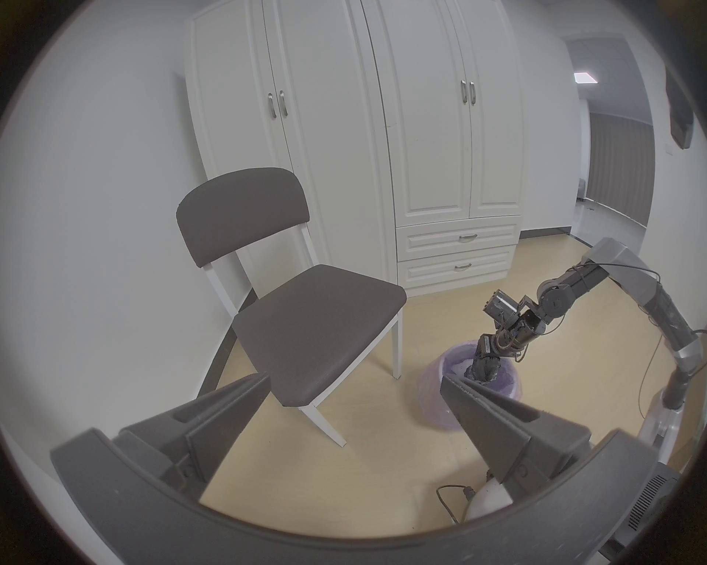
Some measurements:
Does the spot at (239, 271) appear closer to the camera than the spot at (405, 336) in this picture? nope
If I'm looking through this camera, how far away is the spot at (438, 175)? Maybe 0.740 metres.
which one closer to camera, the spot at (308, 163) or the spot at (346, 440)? The spot at (346, 440) sits closer.
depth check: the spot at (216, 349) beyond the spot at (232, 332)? nope
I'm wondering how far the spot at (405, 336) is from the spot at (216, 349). About 0.978 metres apart.
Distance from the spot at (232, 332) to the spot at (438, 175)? Looks like 1.378 metres.
